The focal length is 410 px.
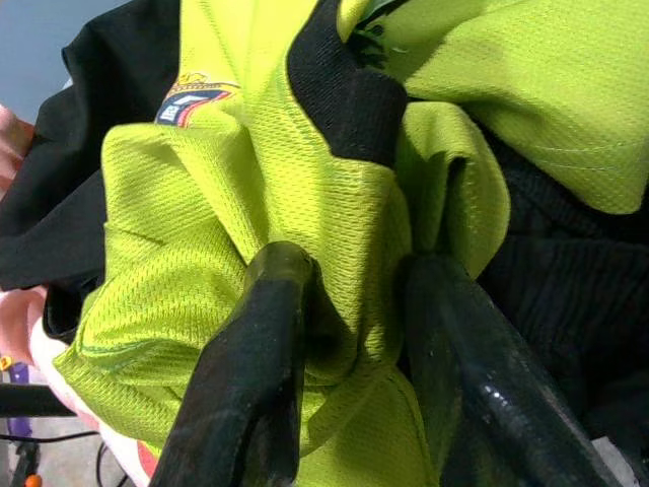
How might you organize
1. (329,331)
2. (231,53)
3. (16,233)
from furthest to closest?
(16,233), (231,53), (329,331)

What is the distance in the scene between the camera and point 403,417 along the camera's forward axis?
0.104 metres

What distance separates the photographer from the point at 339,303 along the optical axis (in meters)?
0.083

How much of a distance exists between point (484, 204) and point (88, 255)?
162mm

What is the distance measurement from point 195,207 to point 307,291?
0.051m

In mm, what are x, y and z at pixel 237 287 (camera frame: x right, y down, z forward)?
(-22, 11, 103)

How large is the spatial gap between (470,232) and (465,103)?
0.108 feet

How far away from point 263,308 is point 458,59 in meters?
0.076

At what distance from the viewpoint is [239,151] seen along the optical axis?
109 millimetres

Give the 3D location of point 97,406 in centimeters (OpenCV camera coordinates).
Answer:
(-6.0, 4.3, 10.6)

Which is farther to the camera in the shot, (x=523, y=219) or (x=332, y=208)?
(x=523, y=219)

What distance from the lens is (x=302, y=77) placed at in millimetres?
86

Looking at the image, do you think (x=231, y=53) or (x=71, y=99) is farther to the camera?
(x=71, y=99)

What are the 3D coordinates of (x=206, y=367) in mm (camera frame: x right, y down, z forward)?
(-18, 19, 61)

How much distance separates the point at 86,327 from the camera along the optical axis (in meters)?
0.100

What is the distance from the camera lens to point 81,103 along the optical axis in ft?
0.712

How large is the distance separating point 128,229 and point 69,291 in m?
0.095

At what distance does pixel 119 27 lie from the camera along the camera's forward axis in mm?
239

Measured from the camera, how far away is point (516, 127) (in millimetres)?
99

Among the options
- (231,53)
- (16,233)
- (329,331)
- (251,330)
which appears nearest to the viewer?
(251,330)

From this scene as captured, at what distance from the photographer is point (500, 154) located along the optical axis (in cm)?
10.7

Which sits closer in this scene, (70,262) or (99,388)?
(99,388)
